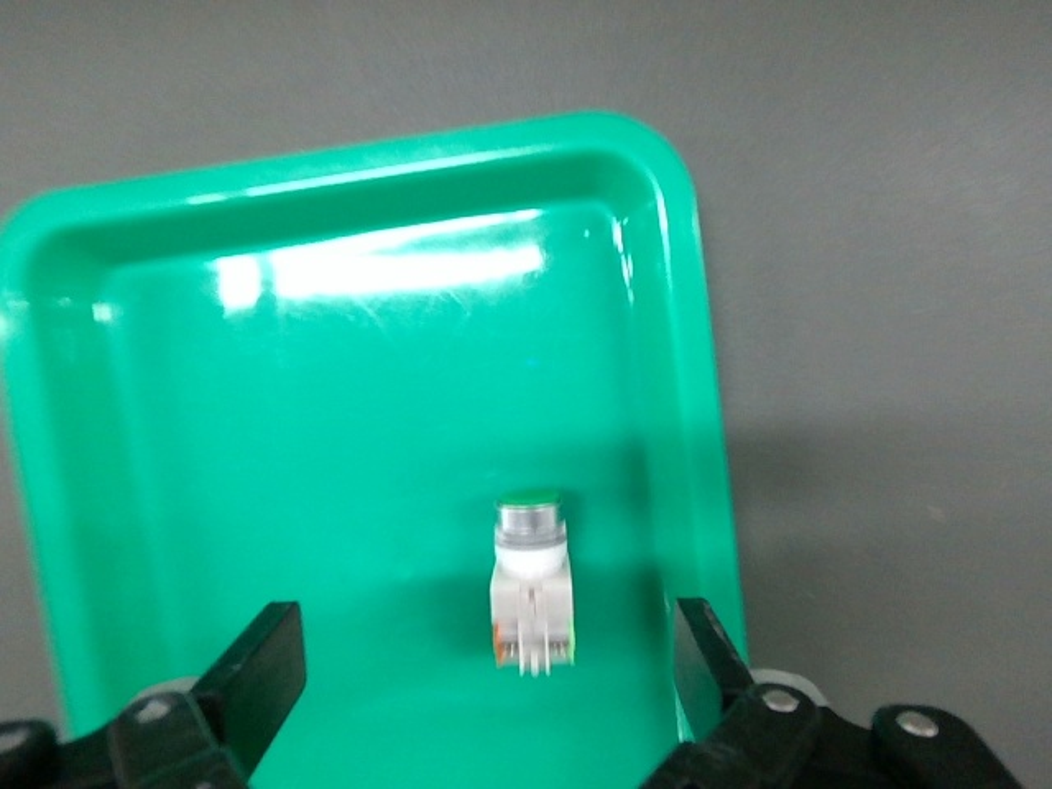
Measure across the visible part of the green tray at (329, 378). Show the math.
Real size ≈ 26.7 cm
Edges: (26, 521), (723, 436)
Size in the image = √((723 - 26)² + (521 - 436)²) = 702 px
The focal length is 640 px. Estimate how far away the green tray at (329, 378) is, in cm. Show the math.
Distance from the camera = focal length · real size / size in the image = 640 · 26.7 / 702 = 24.3 cm
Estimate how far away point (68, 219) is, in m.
0.236
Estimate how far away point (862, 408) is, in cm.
26.4
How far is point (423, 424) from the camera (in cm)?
26.8
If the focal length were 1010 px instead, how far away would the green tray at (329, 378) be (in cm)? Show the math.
Distance from the camera = focal length · real size / size in the image = 1010 · 26.7 / 702 = 38.4 cm
